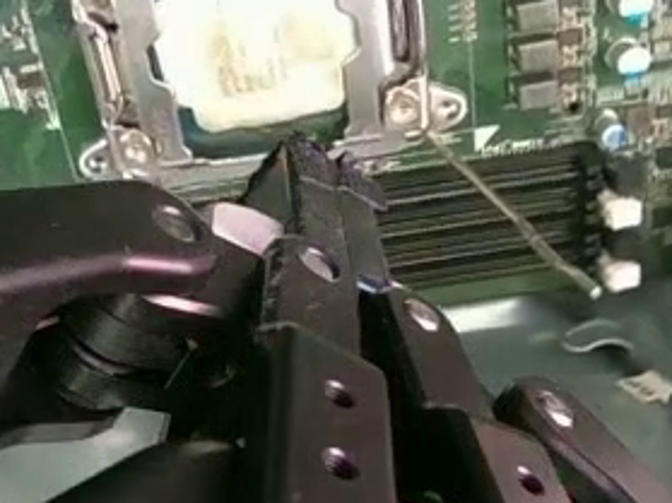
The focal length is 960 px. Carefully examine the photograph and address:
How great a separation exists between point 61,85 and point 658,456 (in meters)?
0.173

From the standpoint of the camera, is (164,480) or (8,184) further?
(8,184)

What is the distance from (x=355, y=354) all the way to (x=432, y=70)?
0.513 feet

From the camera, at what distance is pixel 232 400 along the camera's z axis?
0.098 metres

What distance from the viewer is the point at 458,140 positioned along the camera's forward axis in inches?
10.11

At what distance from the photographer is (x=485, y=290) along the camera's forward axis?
28.2 centimetres

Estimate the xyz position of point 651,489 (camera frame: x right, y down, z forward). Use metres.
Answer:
(0.036, 0.027, 0.112)

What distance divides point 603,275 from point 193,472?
0.659 feet

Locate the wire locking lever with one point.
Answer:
[523, 227]

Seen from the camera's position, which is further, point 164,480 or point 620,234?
point 620,234

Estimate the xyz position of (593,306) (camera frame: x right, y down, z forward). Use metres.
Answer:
(0.072, 0.016, 0.280)

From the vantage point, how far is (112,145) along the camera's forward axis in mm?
246

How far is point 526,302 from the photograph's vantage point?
286mm

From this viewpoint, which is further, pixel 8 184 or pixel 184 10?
pixel 8 184

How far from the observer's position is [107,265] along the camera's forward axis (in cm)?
9.7

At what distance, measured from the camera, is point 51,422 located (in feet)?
0.330

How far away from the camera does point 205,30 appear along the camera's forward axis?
22.7 cm

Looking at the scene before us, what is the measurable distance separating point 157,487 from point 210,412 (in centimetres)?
2.5
